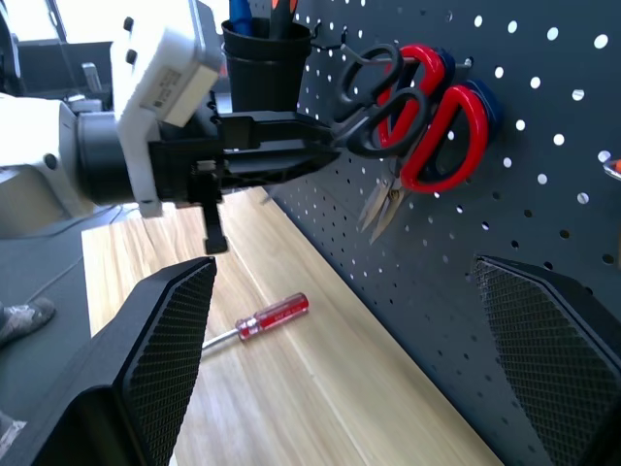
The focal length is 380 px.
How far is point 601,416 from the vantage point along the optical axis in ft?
0.201

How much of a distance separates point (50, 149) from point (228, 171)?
8.2 centimetres

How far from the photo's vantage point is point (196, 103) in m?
0.154

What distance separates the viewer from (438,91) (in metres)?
0.224

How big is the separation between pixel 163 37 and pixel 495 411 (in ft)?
1.110

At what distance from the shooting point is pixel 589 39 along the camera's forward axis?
0.562 ft

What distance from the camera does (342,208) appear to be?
43.2 centimetres

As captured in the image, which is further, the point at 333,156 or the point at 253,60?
the point at 253,60

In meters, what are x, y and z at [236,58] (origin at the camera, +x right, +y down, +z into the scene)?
(-0.059, -0.147, 0.322)

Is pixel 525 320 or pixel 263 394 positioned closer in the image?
pixel 525 320

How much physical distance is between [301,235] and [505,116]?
359 millimetres

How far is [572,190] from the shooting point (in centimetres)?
19.8

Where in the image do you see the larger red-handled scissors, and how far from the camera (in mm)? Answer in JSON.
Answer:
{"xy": [452, 132], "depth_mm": 246}

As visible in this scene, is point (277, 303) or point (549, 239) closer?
point (549, 239)

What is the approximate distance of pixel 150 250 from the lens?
52.4 centimetres

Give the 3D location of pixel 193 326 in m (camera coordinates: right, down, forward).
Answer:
(-0.025, 0.021, 0.086)

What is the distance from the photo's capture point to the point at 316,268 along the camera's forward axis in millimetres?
494

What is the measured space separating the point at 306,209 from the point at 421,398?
10.83 inches
